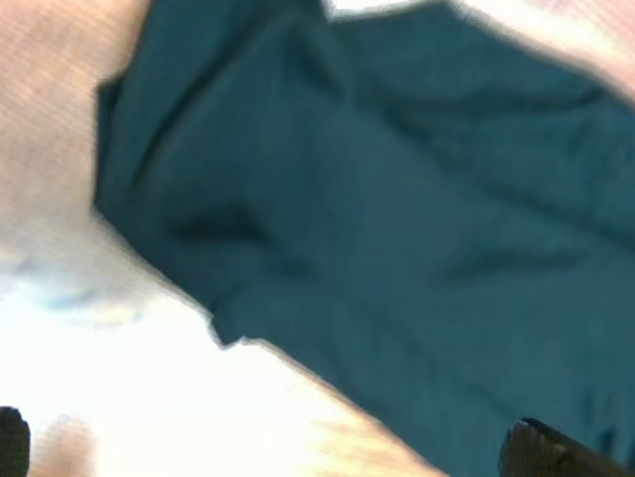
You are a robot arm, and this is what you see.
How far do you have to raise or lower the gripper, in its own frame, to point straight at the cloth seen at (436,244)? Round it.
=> Down by 0.06 m
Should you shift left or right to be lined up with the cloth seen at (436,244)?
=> Right
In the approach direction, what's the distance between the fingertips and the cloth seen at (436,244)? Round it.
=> Approx. 0.22 m
